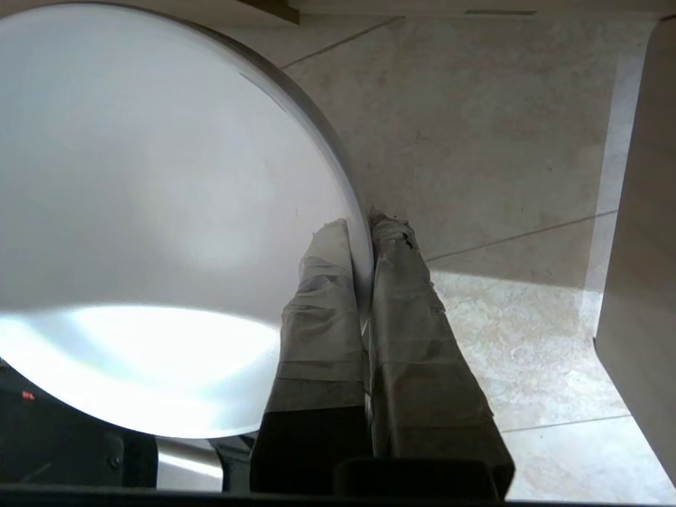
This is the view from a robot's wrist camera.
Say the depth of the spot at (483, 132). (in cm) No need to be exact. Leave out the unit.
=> 63
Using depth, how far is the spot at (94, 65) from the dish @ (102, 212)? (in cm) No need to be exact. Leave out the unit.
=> 5
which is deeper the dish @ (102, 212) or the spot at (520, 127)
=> spot at (520, 127)
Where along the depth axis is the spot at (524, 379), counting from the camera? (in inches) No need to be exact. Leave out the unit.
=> 29
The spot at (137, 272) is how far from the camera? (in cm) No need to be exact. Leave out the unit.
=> 14
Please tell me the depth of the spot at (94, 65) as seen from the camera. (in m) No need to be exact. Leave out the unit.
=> 0.11
